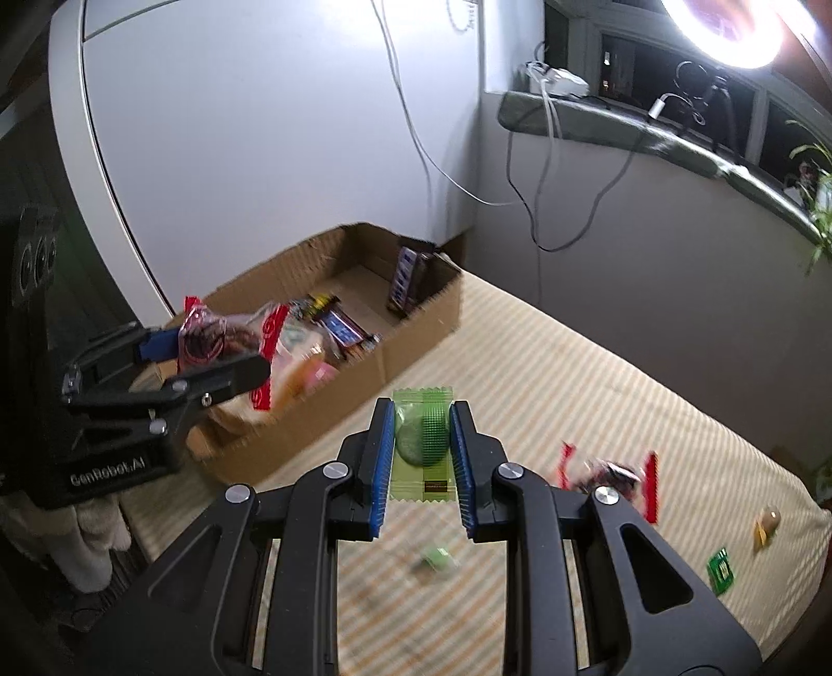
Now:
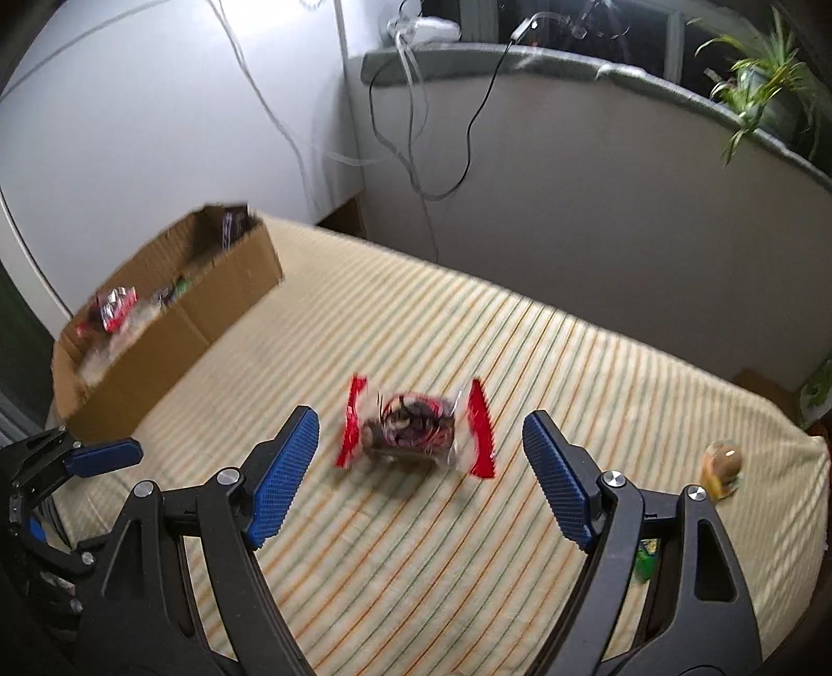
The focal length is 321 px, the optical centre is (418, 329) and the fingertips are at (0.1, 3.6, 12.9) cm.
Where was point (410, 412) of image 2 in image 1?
[617, 478]
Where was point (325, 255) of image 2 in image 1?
[495, 309]
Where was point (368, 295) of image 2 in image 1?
[549, 364]
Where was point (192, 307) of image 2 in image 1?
[389, 352]
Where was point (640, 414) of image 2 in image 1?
[727, 482]
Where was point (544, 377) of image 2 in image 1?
[676, 450]
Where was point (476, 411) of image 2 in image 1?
[648, 478]
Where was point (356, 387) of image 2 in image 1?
[566, 453]
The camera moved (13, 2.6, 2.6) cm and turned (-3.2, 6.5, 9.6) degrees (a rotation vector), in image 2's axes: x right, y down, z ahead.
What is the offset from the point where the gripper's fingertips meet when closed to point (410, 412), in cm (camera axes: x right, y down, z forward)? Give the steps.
Match in image 1: (617, 478)
Lens distortion: too large to triangulate
Depth by eye ~ 15.9 cm
Right of the camera = (x - centre x) * depth / focal length = (410 - 418) * 15.9 / 321 = -0.4 cm
Down from the camera = (y - centre y) * depth / focal length = (412 - 329) * 15.9 / 321 = 4.1 cm
Offset = (right, down, depth) - fingertips = (-0.4, 4.1, 15.9) - (0.1, 3.6, 12.9) = (-0.5, 0.5, 3.0) cm
If I closed now, would that point be between the fingertips? no
